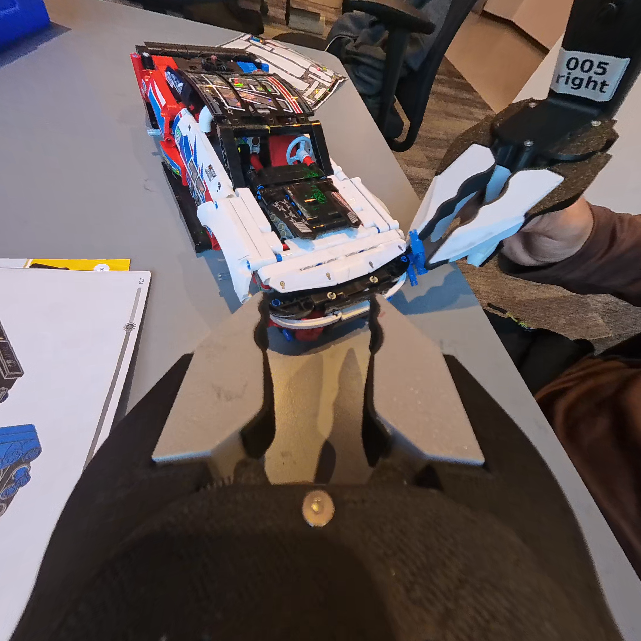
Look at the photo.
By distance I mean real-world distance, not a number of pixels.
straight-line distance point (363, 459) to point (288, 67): 48.7 centimetres
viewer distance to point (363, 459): 15.5 centimetres
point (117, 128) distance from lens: 24.1 centimetres
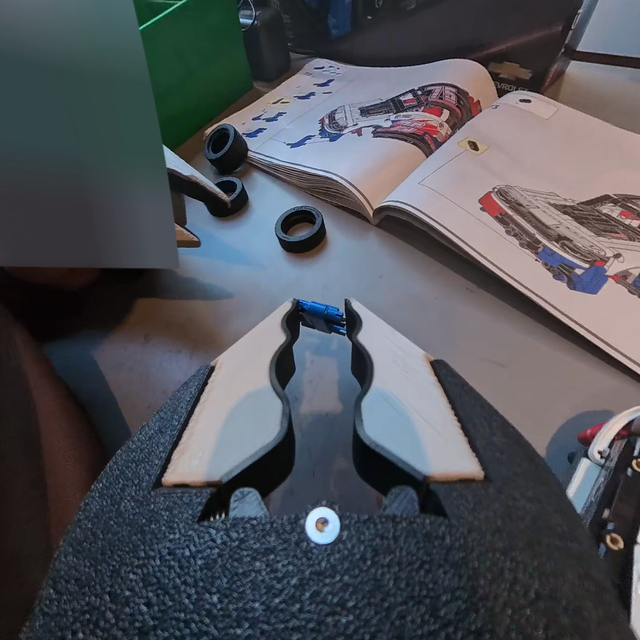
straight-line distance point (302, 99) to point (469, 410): 41.4 centimetres
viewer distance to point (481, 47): 29.8 centimetres
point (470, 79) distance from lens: 28.6 centimetres
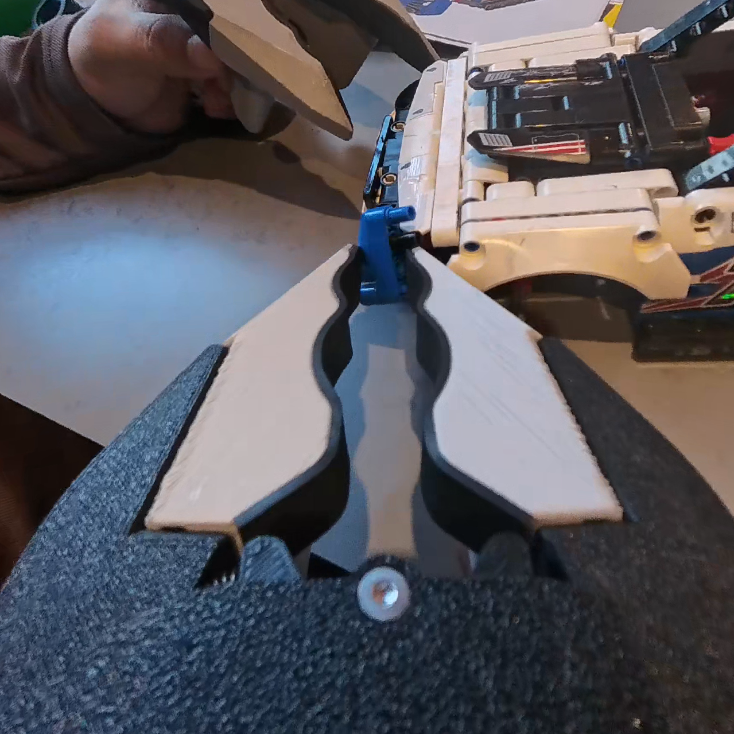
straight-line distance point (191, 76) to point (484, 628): 25.4 centimetres
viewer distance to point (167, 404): 8.4 centimetres
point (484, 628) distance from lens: 5.3 centimetres
